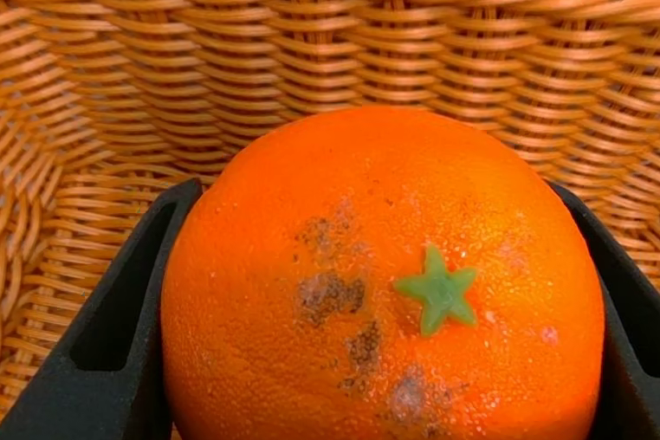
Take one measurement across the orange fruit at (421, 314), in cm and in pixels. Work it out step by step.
Real size ~ 6.3 cm
Edge pixels: (162, 314), (603, 314)
Apparent size = 603 - 162 = 441 px
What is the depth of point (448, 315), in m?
0.067
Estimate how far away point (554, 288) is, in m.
0.074
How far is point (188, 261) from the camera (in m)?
0.080
